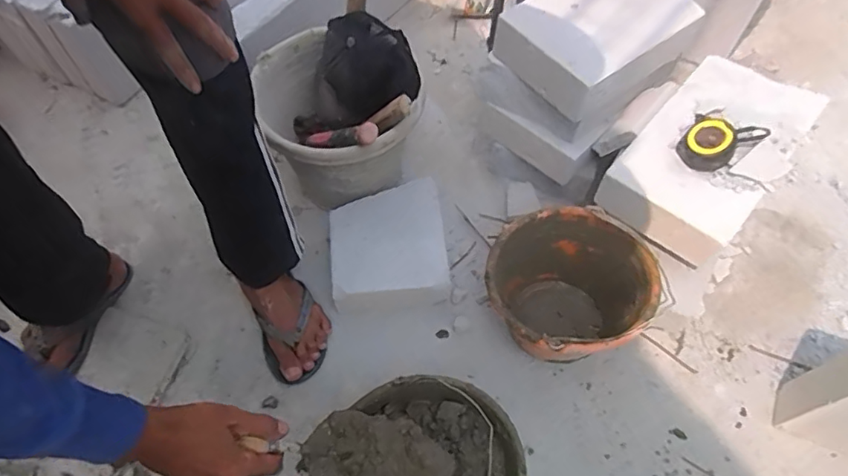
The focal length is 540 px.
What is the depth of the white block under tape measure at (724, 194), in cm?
87.6
